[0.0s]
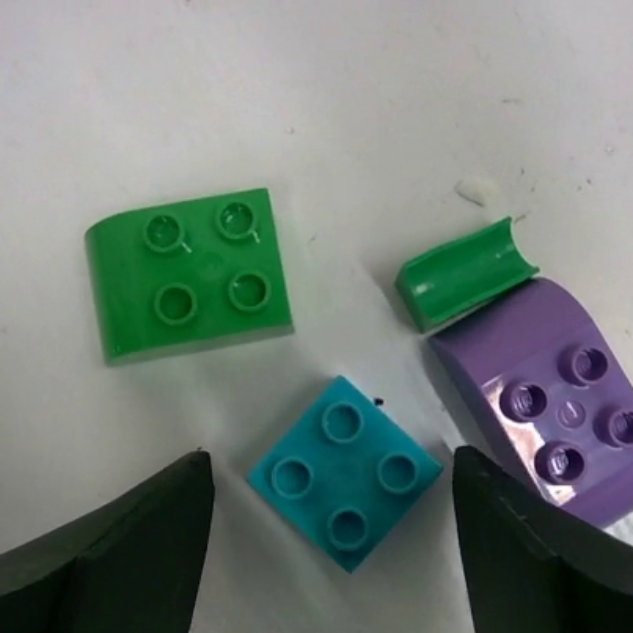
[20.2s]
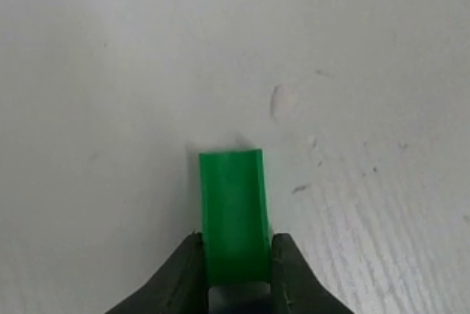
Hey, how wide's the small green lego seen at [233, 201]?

1.6 cm

